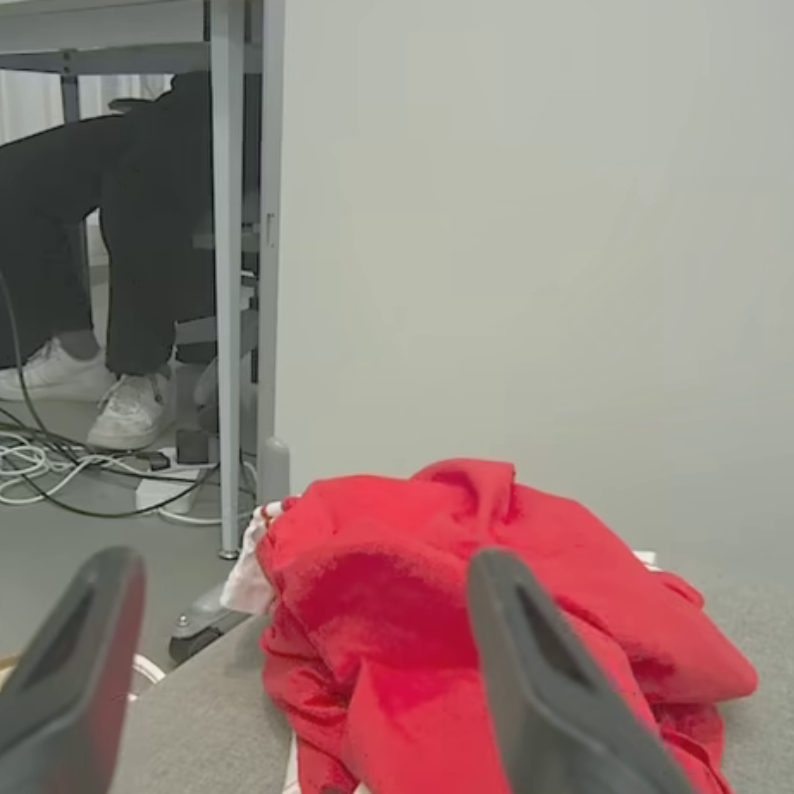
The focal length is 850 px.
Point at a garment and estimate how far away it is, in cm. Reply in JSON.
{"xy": [121, 164], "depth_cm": 149.3}
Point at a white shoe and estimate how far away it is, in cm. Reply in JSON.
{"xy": [68, 379], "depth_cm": 186.5}
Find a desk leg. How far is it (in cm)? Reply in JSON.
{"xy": [229, 47], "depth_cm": 103.3}
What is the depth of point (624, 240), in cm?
74.4
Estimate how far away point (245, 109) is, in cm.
111.2
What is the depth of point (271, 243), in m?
0.95
